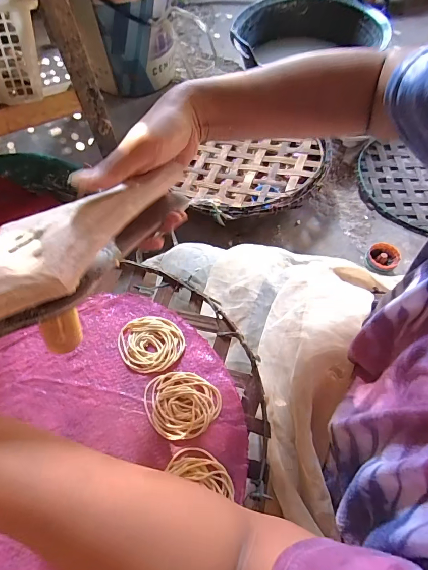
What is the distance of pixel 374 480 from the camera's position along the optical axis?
0.268 meters

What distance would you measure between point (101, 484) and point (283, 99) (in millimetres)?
360

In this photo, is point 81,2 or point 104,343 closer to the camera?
point 104,343

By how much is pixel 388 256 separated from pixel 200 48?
1.082 meters

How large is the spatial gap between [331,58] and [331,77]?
0.095 feet

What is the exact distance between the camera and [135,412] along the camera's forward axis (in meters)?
0.375

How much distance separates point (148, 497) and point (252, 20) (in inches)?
50.68

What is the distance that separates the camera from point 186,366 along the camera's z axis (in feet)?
1.326

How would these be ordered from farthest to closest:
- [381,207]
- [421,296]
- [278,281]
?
1. [381,207]
2. [278,281]
3. [421,296]

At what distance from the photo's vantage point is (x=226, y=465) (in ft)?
1.150

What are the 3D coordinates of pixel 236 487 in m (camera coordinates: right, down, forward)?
(0.022, 0.196, 0.340)

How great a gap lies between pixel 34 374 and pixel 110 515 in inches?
8.97

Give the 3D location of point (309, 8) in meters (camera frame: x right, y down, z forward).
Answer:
(0.300, -0.874, 1.108)

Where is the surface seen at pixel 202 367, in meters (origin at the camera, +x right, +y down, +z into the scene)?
(-0.013, 0.095, 0.403)

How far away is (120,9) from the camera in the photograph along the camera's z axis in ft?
3.048

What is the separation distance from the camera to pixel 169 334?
1.368 ft

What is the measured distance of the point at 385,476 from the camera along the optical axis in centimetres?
25.7

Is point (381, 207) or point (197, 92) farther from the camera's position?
point (381, 207)

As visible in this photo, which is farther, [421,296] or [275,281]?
[275,281]

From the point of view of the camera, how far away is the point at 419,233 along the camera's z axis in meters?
0.817

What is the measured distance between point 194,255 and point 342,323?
287 mm

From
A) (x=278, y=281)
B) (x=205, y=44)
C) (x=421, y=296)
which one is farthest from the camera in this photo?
(x=205, y=44)

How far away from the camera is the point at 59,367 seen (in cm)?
39.9
